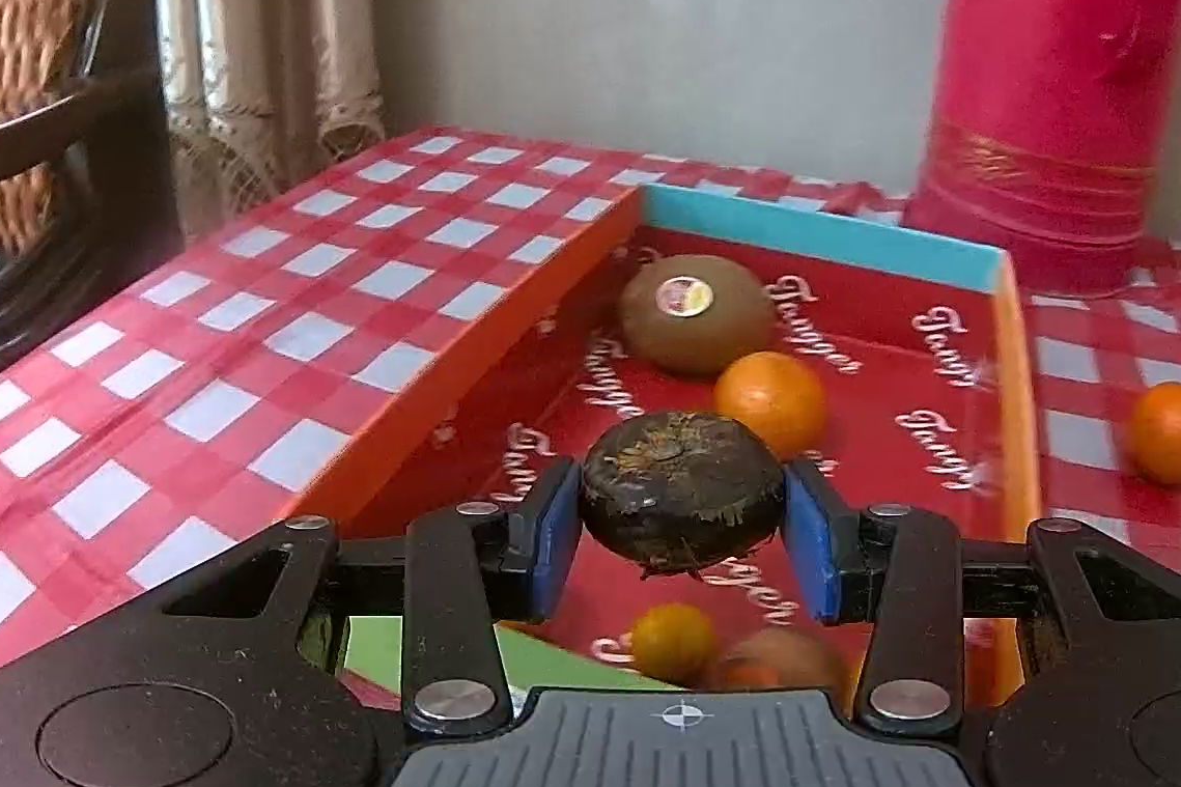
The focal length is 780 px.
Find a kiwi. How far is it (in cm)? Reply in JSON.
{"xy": [692, 314], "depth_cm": 29.6}
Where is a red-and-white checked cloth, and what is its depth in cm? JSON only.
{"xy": [167, 426], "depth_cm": 26.4}
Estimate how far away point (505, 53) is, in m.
0.629
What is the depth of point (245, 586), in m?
0.080
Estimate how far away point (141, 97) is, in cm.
59.1
